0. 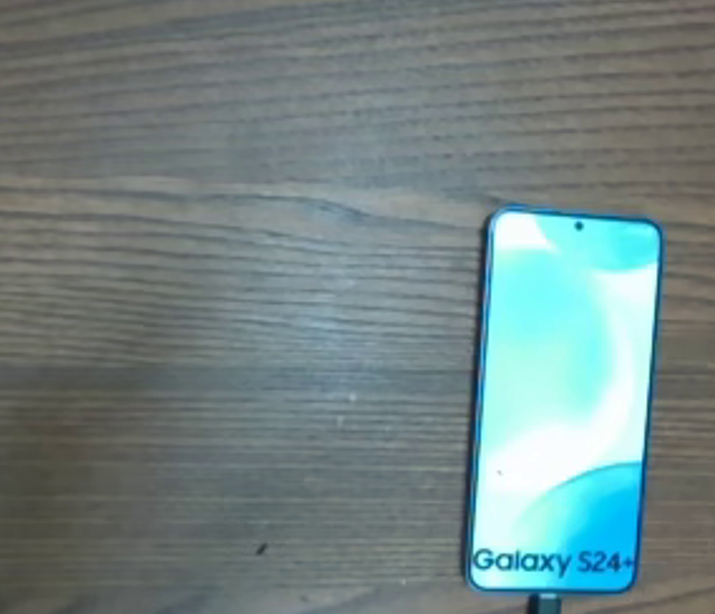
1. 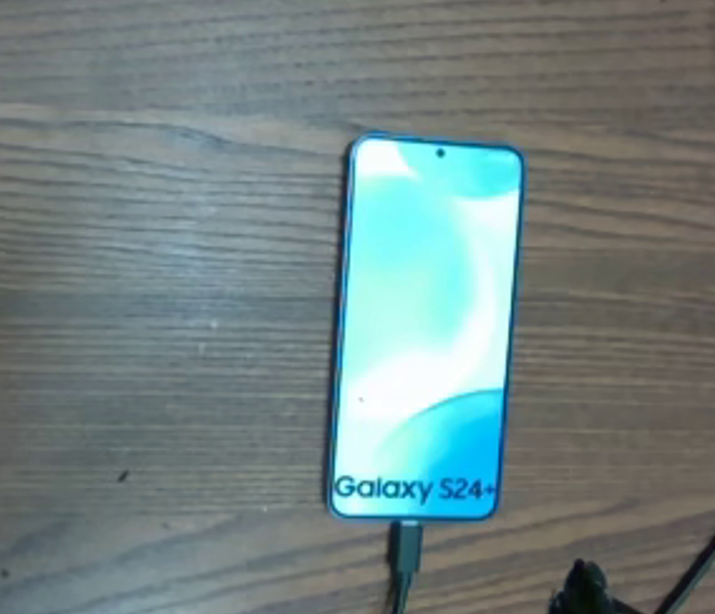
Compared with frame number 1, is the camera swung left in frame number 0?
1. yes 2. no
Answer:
1
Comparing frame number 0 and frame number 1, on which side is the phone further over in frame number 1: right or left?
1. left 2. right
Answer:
1
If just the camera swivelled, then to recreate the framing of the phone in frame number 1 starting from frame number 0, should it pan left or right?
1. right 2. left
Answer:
1
